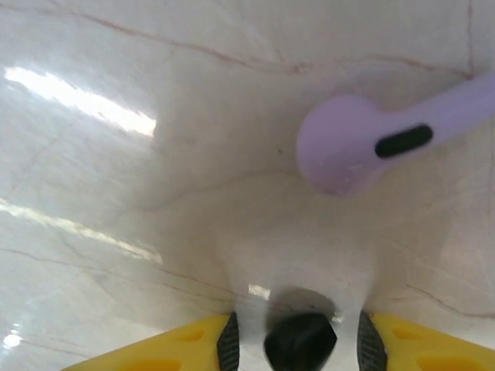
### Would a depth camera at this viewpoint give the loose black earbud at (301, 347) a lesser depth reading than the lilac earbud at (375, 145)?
No.

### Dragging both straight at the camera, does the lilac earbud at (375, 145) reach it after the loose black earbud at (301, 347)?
No.

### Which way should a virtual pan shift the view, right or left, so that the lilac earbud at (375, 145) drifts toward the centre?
Right.

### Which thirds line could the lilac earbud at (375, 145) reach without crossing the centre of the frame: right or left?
Right.

